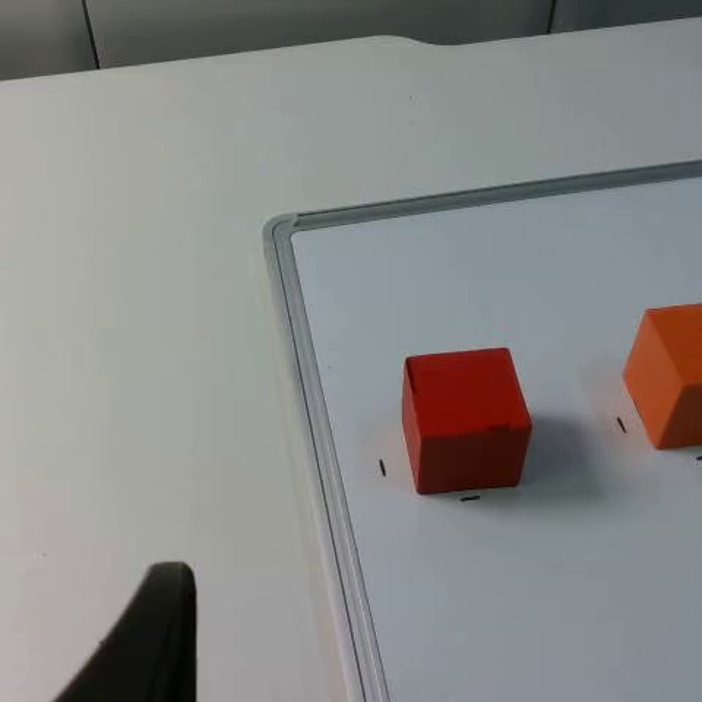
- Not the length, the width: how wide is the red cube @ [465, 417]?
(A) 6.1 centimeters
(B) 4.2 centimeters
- (A)
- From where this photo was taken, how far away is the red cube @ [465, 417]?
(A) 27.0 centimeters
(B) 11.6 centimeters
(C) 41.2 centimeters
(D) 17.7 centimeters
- (C)
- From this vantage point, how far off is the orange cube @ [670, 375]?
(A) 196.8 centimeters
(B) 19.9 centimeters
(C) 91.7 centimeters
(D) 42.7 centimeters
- (D)
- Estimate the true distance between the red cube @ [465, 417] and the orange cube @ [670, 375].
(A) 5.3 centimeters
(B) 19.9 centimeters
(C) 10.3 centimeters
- (C)
